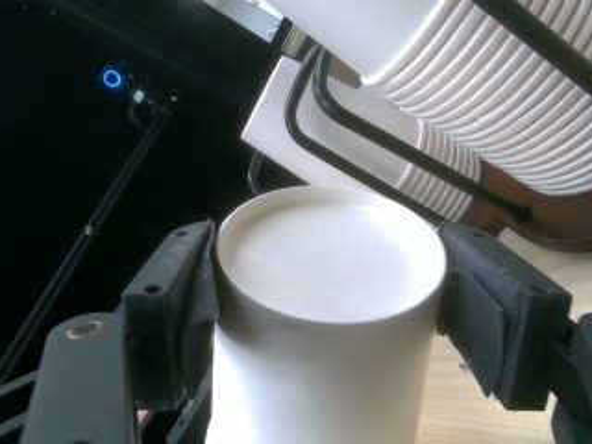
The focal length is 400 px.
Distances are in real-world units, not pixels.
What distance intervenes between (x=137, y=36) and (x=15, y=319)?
960mm

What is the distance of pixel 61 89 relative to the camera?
1291 mm

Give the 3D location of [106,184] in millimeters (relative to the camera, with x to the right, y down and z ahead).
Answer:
(-621, -124, 1300)

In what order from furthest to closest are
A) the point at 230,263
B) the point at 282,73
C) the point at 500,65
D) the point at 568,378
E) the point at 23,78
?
the point at 23,78 > the point at 282,73 > the point at 500,65 > the point at 230,263 > the point at 568,378

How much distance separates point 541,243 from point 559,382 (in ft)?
0.439

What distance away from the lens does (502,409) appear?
171 millimetres

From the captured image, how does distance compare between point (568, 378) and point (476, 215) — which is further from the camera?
point (476, 215)

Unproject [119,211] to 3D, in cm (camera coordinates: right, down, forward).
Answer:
(-57.9, -3.3, 130.4)

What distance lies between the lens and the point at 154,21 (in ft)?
4.327

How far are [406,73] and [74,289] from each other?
4.272 feet

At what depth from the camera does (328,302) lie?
0.079 m

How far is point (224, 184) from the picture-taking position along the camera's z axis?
58.08 inches

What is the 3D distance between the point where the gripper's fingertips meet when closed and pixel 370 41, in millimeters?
80

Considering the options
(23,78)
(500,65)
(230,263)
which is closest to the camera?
(230,263)

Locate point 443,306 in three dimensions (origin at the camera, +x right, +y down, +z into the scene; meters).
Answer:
(0.033, 0.019, 0.092)

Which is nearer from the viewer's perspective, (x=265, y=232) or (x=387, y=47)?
(x=265, y=232)

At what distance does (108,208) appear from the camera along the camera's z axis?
128.0 centimetres

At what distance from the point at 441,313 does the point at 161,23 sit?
1485mm

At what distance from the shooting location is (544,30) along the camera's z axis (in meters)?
0.116

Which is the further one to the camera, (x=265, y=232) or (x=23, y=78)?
(x=23, y=78)

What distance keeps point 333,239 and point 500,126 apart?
0.095 meters

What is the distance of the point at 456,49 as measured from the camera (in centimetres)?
13.3

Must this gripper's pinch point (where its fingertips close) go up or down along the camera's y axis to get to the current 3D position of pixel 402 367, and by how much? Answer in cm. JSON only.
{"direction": "down", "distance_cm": 2.4}

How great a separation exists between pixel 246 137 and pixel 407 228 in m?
0.151

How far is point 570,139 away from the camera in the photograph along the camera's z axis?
14.9 centimetres

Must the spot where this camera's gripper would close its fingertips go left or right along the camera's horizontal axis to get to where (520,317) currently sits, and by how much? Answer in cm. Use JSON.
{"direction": "right", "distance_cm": 3.2}

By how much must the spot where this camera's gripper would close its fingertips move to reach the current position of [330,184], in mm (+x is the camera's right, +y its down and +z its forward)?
(13, -29, 126)
